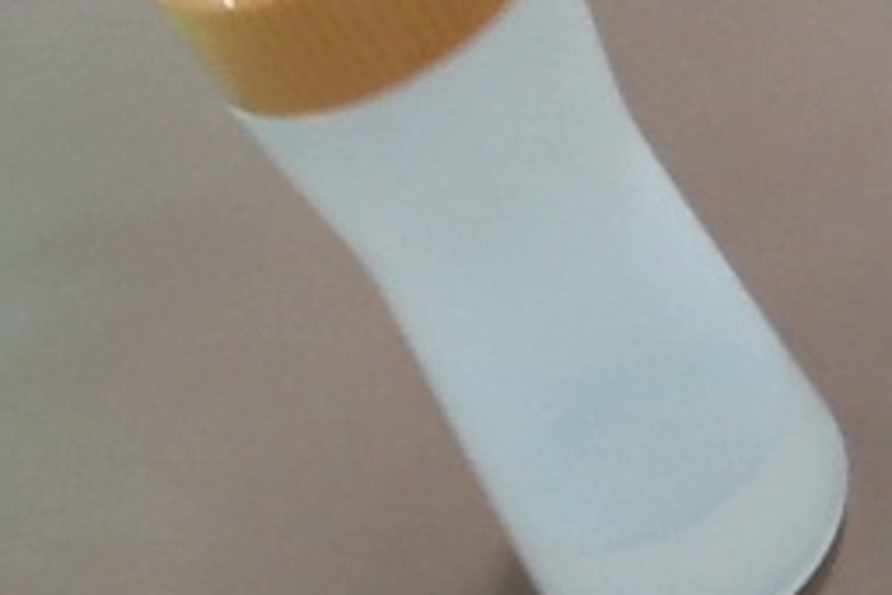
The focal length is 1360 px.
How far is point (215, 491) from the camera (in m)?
0.346
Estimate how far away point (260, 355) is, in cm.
37.5
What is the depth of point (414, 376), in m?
0.346
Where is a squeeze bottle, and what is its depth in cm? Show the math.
Pixel: (529, 316)
Edges: (303, 192), (588, 7)
Apparent size = √((588 − 303)² + (192 − 7)²) = 340 px
Physical size ≈ 4.8 cm
Distance = focal length × physical size / apparent size = 1360 × 4.8 / 340 = 19.2 cm
